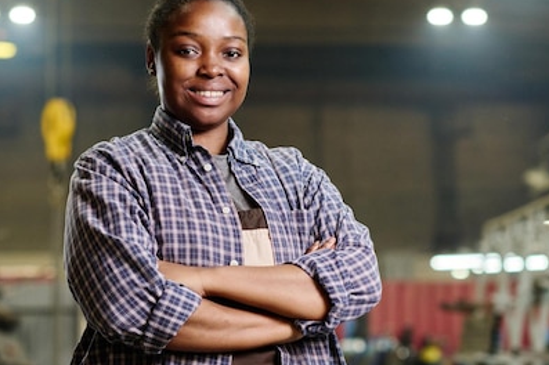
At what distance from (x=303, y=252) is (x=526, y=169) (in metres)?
13.7

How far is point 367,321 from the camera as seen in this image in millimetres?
11070

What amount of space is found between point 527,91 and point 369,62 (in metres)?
1.87

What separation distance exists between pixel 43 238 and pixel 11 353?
6903 mm

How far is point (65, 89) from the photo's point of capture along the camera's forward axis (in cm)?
1456

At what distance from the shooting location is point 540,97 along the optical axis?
14817 millimetres

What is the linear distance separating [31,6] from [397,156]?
6361 millimetres

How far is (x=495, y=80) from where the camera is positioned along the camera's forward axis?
48.3 ft

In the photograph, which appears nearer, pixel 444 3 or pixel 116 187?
pixel 116 187

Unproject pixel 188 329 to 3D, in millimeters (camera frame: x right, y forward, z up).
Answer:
(-104, 1531, -178)

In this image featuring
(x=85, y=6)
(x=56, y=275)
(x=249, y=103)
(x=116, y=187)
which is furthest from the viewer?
(x=85, y=6)

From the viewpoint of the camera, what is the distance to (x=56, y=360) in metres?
7.88

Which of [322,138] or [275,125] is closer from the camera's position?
[275,125]

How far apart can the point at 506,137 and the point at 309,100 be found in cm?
273

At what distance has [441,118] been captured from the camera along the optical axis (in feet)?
48.6

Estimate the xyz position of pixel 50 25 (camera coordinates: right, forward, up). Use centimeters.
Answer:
(-218, 1236, 153)

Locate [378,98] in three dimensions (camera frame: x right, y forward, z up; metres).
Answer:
(1.22, 14.86, 0.98)

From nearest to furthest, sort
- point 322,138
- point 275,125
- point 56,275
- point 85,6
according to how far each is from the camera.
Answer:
point 275,125, point 56,275, point 85,6, point 322,138

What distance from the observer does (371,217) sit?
1485 centimetres

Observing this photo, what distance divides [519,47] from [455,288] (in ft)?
9.71

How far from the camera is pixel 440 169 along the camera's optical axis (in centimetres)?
1508

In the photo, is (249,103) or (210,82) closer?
(210,82)

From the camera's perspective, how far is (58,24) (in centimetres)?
1207
